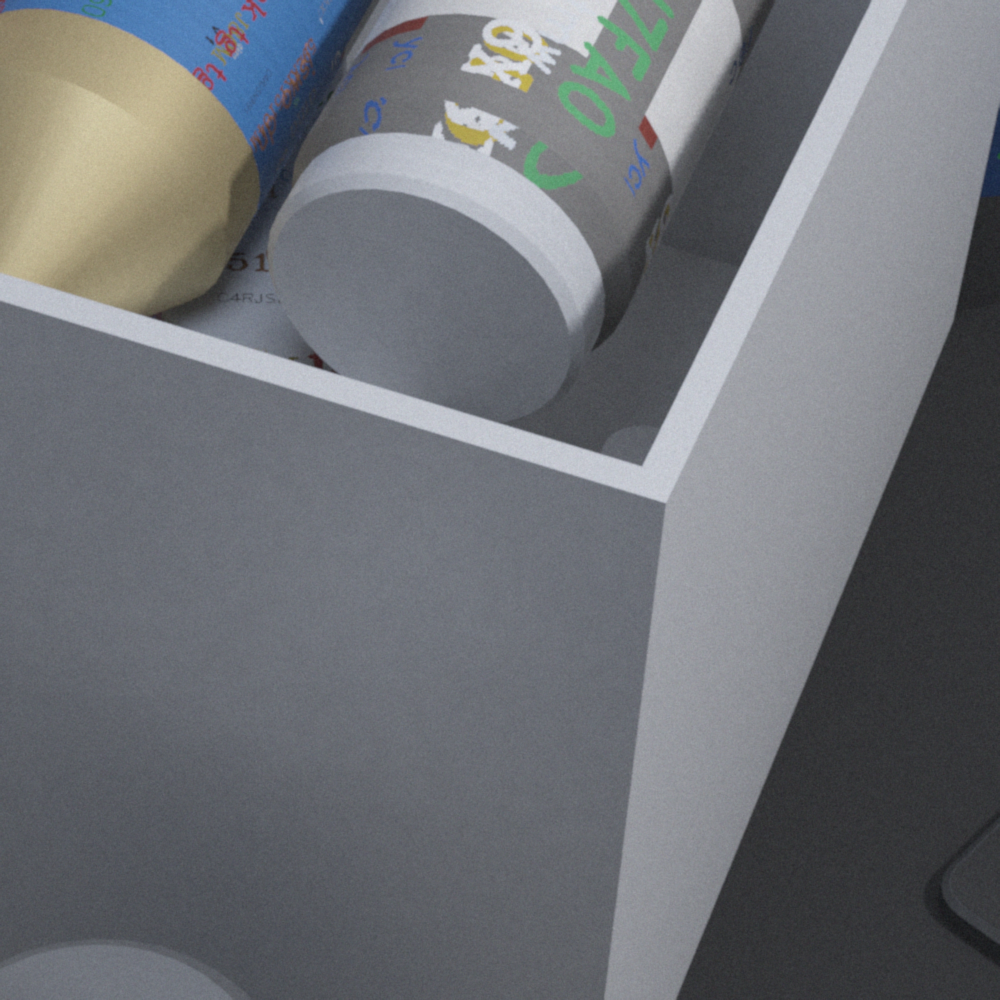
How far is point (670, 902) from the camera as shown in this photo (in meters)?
0.587

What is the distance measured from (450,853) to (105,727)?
6.7 centimetres

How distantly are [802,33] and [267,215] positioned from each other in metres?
0.182

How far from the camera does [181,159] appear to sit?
561 mm

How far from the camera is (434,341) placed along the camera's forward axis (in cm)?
55.1

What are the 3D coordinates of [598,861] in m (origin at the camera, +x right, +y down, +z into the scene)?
(0.017, 0.062, 0.509)

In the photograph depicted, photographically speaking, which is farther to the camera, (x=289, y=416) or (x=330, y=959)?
(x=330, y=959)

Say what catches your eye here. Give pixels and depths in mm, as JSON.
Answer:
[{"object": "jar", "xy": [498, 188], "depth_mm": 526}]

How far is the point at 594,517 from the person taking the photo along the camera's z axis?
1.478 ft

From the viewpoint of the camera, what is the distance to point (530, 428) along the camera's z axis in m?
0.759

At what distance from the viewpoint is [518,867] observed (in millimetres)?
519

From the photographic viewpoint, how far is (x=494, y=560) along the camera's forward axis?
46.6cm

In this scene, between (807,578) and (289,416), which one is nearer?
(289,416)

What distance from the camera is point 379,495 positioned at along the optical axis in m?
0.465

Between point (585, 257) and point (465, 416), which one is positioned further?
point (585, 257)

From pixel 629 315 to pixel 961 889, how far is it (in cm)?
20.0

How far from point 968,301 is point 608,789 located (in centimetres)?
33.9

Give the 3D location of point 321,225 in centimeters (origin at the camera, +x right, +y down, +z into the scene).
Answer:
(-3.2, -5.0, 53.9)
